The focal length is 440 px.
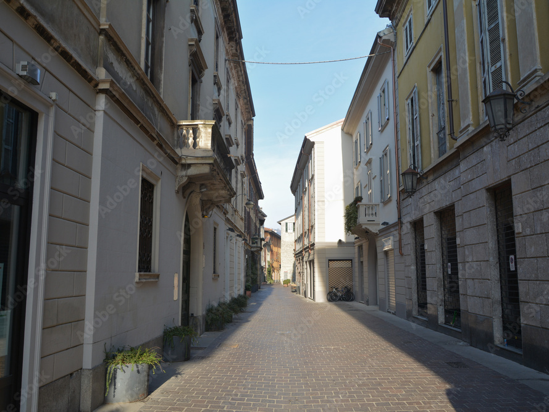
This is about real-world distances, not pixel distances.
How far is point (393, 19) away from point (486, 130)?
31.1ft

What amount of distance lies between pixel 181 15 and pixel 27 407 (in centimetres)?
850

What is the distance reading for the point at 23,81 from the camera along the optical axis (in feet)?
13.2

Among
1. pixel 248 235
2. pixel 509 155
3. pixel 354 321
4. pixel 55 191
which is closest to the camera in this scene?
pixel 55 191

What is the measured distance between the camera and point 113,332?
5904mm

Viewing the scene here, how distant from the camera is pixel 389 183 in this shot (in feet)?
57.4

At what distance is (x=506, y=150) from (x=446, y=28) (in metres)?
4.73

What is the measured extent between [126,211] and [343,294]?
20650 mm

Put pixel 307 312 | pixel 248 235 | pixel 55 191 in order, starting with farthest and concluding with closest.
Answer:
1. pixel 248 235
2. pixel 307 312
3. pixel 55 191

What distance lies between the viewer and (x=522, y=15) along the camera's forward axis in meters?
7.54

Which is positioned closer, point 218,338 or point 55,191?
point 55,191

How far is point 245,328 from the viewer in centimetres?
1333

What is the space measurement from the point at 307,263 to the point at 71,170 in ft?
93.1

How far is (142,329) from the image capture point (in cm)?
717

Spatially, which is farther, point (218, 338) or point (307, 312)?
point (307, 312)

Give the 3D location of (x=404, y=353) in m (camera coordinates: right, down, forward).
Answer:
(2.66, 3.02, 9.11)

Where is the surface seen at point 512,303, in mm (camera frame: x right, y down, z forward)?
(4527, 1859, 8477)

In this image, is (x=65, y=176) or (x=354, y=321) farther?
(x=354, y=321)

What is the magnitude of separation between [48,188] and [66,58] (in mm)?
1489

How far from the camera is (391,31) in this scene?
1671 cm

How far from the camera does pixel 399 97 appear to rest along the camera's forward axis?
16.2m

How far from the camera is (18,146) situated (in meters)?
4.20

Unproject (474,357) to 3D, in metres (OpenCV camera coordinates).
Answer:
(3.83, 2.90, 8.51)
